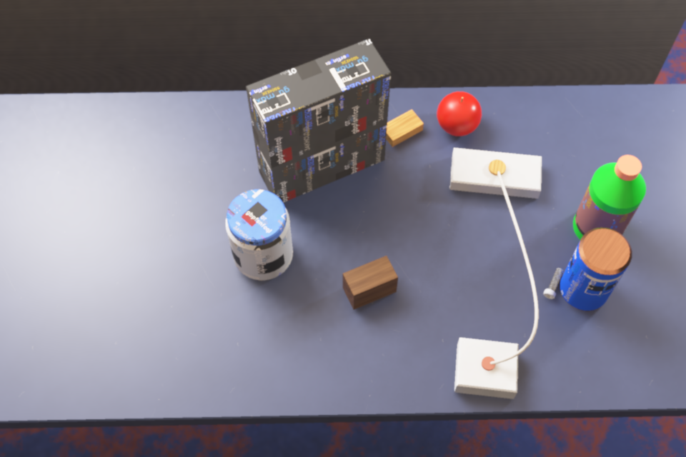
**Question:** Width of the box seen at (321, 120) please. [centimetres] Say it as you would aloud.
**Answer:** nineteen centimetres

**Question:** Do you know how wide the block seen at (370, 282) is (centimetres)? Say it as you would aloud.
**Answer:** seven centimetres

